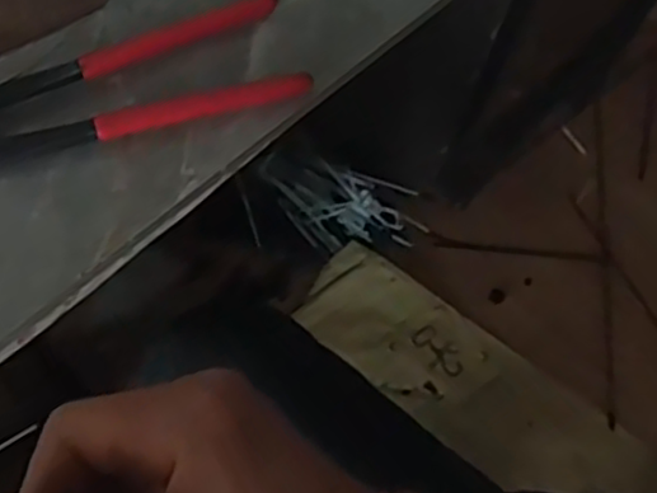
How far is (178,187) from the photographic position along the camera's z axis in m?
0.38

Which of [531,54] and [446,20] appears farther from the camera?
[531,54]

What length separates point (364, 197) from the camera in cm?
116.9

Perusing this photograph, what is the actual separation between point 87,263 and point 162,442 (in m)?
0.15

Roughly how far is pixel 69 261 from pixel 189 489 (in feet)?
0.52

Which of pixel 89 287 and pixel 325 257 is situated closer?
pixel 89 287

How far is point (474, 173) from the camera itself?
1.25m

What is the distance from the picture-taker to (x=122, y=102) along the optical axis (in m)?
0.39

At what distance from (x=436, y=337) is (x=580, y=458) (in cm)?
22.0

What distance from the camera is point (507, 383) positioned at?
3.811ft

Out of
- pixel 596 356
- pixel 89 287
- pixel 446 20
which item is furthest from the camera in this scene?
pixel 596 356

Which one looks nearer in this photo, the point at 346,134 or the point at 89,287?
the point at 89,287

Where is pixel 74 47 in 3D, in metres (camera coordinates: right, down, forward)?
(-0.123, -0.096, 0.401)

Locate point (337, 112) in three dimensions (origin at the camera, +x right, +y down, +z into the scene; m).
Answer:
(0.011, -0.169, 1.091)

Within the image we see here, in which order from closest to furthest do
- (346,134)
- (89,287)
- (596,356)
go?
(89,287)
(346,134)
(596,356)

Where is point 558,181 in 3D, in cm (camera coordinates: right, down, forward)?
(33.3, -9.9, 132.8)

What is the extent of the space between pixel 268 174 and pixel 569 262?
445 millimetres

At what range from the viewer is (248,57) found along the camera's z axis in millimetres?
414

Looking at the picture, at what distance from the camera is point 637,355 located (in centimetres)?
127.4

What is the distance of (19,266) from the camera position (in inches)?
14.25

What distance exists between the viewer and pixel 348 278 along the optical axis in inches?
47.73

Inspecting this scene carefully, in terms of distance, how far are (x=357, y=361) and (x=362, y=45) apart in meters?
0.85

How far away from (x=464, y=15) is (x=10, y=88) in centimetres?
55.2
